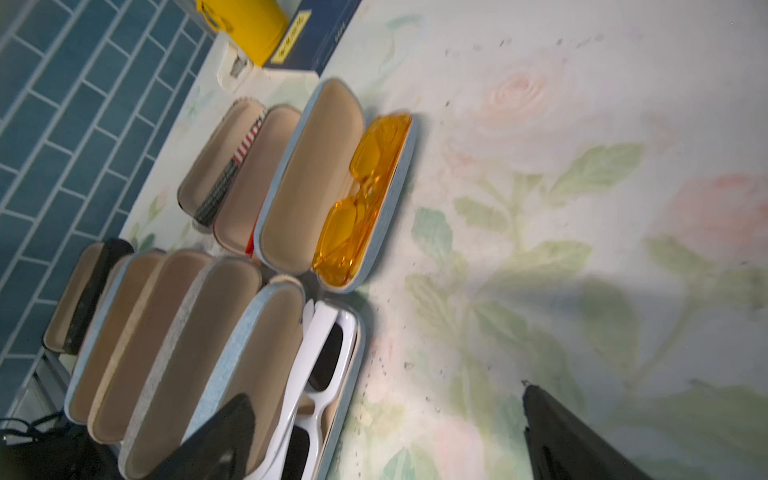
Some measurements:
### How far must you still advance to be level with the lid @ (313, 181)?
161 mm

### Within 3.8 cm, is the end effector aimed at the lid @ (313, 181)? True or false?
false

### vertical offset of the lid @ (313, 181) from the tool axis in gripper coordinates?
up: 32 mm

